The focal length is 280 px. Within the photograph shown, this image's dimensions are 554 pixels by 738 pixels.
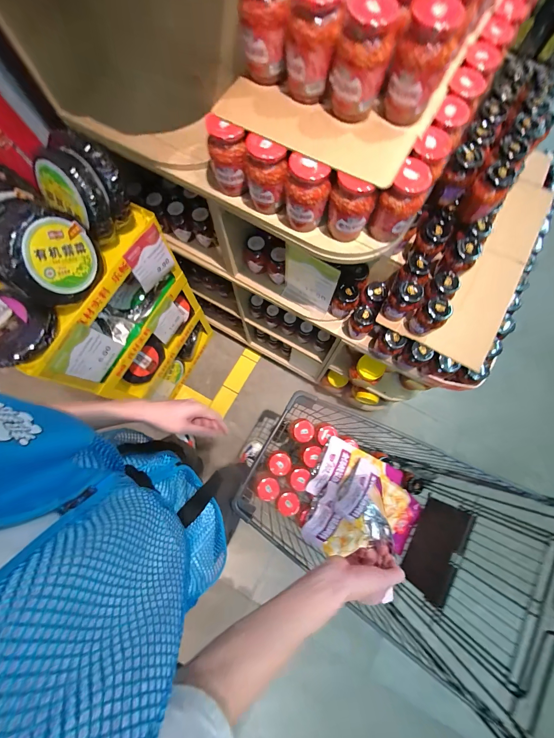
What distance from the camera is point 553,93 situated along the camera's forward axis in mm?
642

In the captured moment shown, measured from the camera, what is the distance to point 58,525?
25.3 centimetres

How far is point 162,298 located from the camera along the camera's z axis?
1054 millimetres

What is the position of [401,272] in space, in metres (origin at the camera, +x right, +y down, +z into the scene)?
(0.308, -0.237, 0.693)

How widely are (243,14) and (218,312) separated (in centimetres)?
109.9

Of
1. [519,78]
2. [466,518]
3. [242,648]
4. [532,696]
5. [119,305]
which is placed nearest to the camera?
[242,648]

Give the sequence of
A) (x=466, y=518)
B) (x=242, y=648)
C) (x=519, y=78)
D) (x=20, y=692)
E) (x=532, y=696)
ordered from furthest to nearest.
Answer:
1. (x=466, y=518)
2. (x=519, y=78)
3. (x=532, y=696)
4. (x=242, y=648)
5. (x=20, y=692)

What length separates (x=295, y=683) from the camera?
4.241ft

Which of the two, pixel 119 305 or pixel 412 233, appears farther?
pixel 119 305

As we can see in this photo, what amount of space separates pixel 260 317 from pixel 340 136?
2.450 feet

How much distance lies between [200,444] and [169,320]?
0.683 metres

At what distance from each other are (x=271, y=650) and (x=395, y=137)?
0.801 m

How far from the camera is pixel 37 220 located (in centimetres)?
59.6

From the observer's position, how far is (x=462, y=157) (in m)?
0.572

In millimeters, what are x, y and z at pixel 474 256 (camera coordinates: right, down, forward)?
(446, -252, 629)

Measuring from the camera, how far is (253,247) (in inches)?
31.15

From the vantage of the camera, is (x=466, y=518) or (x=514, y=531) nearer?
(x=514, y=531)

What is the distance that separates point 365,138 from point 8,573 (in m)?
0.694

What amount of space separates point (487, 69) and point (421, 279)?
15.25 inches

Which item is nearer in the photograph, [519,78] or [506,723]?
[506,723]

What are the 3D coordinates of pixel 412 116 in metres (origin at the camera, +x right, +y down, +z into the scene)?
(0.219, -0.407, 0.457)

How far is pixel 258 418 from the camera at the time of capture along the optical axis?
1.522 metres

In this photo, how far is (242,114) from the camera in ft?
1.628
